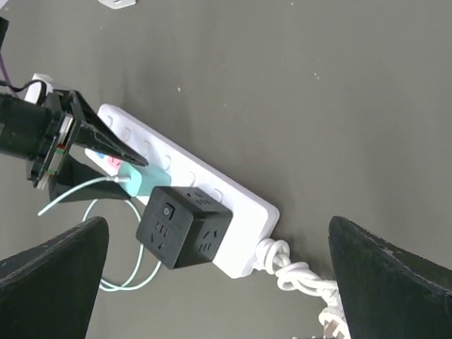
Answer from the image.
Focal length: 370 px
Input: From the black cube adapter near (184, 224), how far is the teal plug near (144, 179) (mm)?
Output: 90 mm
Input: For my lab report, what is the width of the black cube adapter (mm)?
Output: 79 mm
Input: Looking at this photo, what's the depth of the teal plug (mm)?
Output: 391 mm
